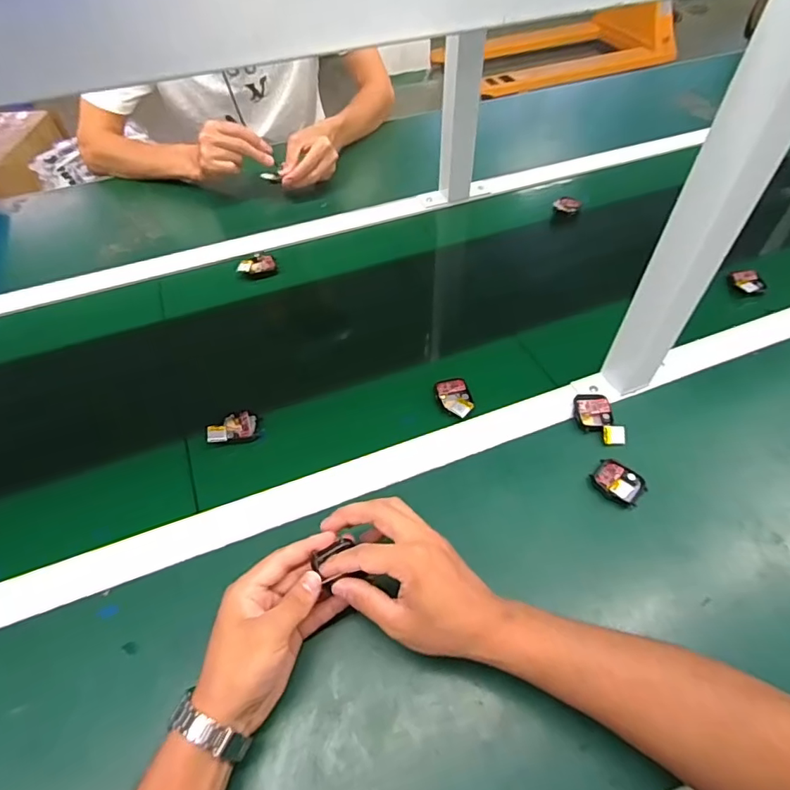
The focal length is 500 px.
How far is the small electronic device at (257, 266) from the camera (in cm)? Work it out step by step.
Opposite edges: (236, 272), (276, 262)
Physical size ~ 5.9 cm
Size in the image = sqrt((276 - 236)**2 + (272 - 262)**2) = 41 px
Distance = focal length * physical size / size in the image = 500 * 5.9 / 41 = 72.0 cm
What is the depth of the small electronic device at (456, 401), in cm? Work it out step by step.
Opposite edges: (447, 379), (462, 419)
Physical size ~ 4.8 cm
Size in the image = sqrt((462 - 447)**2 + (419 - 379)**2) = 43 px
Distance = focal length * physical size / size in the image = 500 * 4.8 / 43 = 55.8 cm
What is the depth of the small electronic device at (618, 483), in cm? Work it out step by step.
Opposite edges: (596, 466), (639, 498)
Physical size ~ 5.3 cm
Size in the image = sqrt((639 - 596)**2 + (498 - 466)**2) = 54 px
Distance = focal length * physical size / size in the image = 500 * 5.3 / 54 = 49.1 cm
